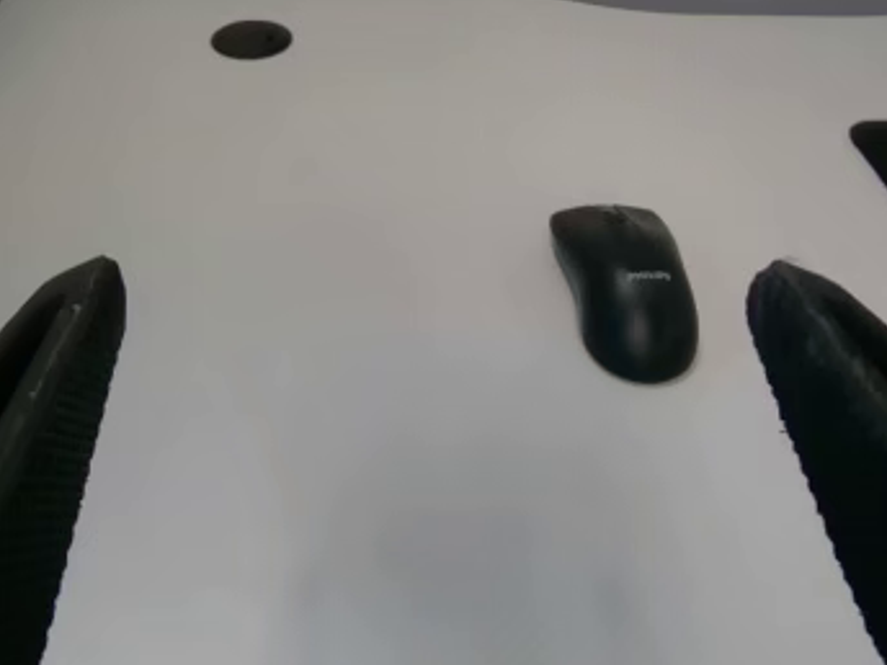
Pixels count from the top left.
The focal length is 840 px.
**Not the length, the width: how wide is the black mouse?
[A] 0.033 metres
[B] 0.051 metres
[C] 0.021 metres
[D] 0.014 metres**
B

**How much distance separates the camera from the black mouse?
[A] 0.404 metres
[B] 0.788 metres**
A

